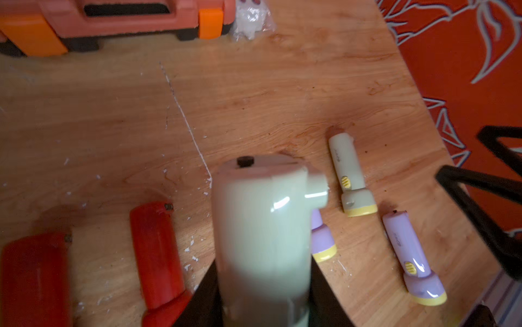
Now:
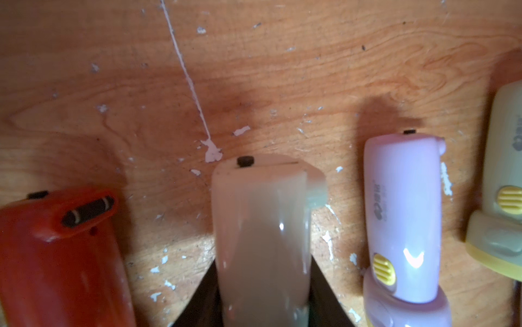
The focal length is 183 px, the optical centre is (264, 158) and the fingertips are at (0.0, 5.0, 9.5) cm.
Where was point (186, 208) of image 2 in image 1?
[202, 211]
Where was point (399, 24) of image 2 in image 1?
[281, 124]
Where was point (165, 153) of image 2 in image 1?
[191, 186]
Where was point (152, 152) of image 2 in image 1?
[186, 187]
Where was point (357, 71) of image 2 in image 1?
[269, 142]
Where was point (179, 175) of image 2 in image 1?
[198, 195]
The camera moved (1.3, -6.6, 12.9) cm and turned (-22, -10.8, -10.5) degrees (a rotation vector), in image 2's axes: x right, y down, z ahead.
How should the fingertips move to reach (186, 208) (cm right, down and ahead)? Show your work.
In image 1: (202, 211)
Lens distortion: small
Corrected for the turn = (202, 211) rotated by (22, 10.8, 10.5) degrees = (238, 130)
Disparity in y = 130 - 208 = -78 px
Pixels from centre = 130 - 158 = -28 px
Depth = (focal length · move down - pixels from centre · move ahead) / disparity = (183 · (-6.6) - (-28) · 12.9) / (-78) = (-1207.8 - (-361.2)) / (-78) = -846.6 / (-78) = 10.9 cm
Right of the camera ≈ -4.6 cm
Down from the camera ≈ 2.8 cm
From the fingertips = (right, down, depth) - fingertips = (-4.6, 2.8, 10.9) - (0.0, 5.0, 9.5) = (-4.6, -2.2, 1.4) cm
Would closing now pinch that exact spot? no
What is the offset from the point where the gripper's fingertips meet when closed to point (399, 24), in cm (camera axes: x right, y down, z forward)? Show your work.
In image 1: (281, 124)
Lens distortion: small
Corrected for the turn = (281, 124) rotated by (22, 10.8, 10.5) degrees = (338, 46)
Disparity in x = 338 - 399 = -61 px
Pixels from centre = 338 - 264 = 74 px
Depth = (focal length · move right - pixels from centre · move ahead) / disparity = (183 · 1.3 - 74 · 12.9) / (-61) = (237.9 - 954.6) / (-61) = -716.7 / (-61) = 11.7 cm
Right of the camera ≈ 8.7 cm
Down from the camera ≈ -8.0 cm
From the fingertips = (right, down, depth) - fingertips = (8.7, -8.0, 11.7) - (0.0, 5.0, 9.5) = (8.7, -13.0, 2.2) cm
Would closing now pinch that exact spot? no
